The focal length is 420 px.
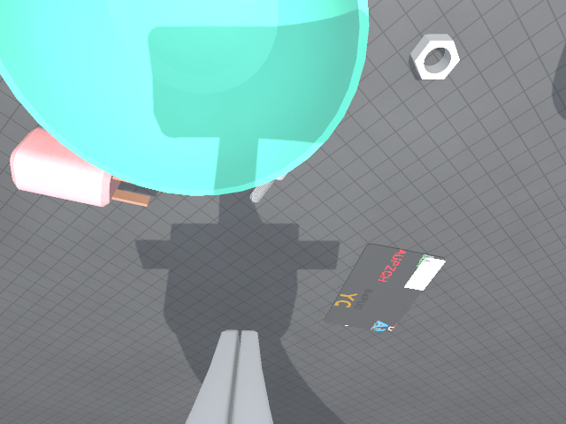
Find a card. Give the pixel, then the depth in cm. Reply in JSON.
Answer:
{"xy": [382, 287], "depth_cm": 28.1}

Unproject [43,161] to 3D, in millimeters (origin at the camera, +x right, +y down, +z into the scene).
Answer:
(-105, -22, 182)

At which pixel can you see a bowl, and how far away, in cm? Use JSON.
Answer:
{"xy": [186, 83], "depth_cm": 18.2}

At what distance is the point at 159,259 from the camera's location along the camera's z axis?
263 millimetres

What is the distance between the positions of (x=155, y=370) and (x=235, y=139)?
25.6 cm

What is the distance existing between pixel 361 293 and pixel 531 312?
0.129 meters

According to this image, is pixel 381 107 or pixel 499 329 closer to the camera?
pixel 381 107

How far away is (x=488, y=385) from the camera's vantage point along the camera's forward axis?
0.375 metres

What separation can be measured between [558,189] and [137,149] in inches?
8.61

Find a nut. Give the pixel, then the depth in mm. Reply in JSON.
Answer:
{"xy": [443, 64], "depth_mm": 177}

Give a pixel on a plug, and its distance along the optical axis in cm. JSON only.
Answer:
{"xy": [64, 173], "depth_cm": 18.4}

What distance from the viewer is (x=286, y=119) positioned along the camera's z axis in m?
0.174

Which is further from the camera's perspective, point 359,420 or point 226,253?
point 359,420

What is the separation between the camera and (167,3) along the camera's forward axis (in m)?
0.161

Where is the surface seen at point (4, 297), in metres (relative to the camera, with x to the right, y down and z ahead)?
(-0.193, 0.059, 0.288)

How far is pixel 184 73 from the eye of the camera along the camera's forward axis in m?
0.179

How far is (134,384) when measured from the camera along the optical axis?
37.1cm

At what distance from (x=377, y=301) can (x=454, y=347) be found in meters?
0.094

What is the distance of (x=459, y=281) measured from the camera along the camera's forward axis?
0.913 feet

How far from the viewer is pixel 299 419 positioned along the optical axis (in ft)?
1.379

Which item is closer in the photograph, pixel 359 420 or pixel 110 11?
pixel 110 11
